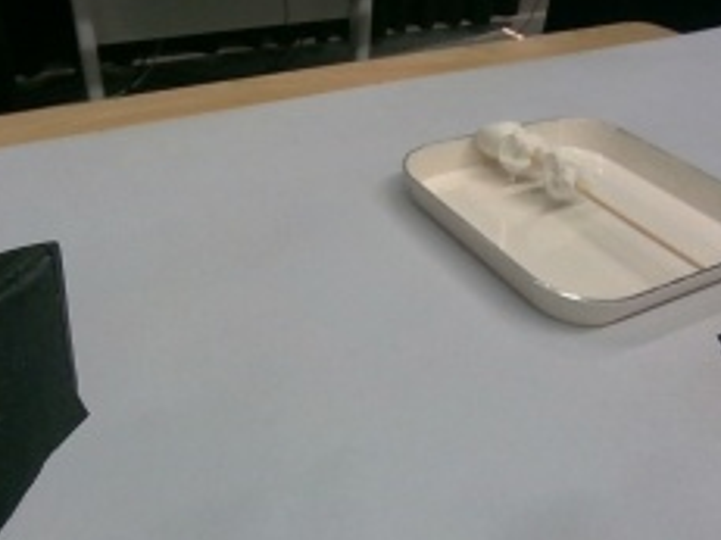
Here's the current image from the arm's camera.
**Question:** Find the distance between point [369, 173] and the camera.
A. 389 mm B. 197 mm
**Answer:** A

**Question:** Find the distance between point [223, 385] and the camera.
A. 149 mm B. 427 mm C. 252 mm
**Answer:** C

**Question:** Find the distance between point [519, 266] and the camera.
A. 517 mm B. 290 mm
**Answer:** B

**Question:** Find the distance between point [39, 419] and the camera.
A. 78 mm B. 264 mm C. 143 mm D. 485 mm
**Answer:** A

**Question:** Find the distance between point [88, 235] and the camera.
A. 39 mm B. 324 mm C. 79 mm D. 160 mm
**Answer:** B

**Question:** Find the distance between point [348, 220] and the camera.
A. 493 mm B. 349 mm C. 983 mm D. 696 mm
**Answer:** B

